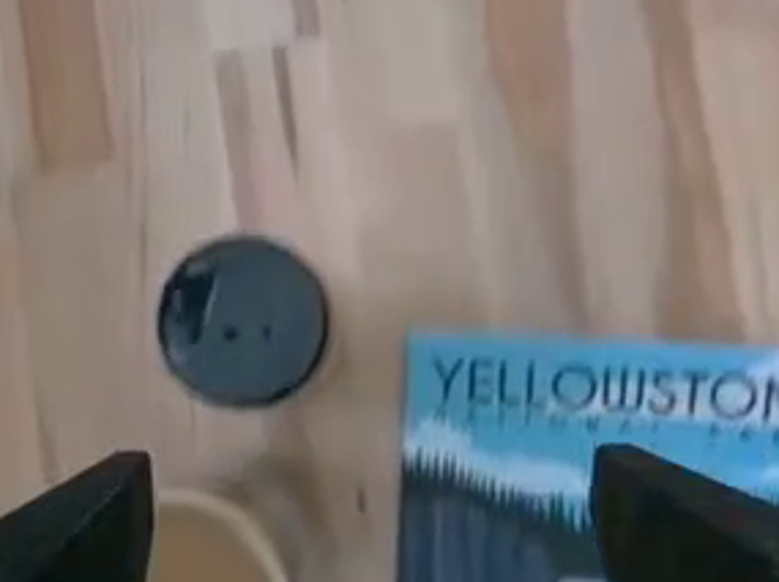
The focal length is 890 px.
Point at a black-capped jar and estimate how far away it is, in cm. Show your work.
Position in the image: (241, 323)
Endpoints: (157, 322), (329, 322)
Apparent span = 329 − 157 = 172 px
True span ≈ 4.4 cm
Depth = focal length × true span / apparent span = 890 × 4.4 / 172 = 22.8 cm
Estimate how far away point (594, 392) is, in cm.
31.4
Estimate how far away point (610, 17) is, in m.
0.328
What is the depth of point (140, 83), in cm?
34.4
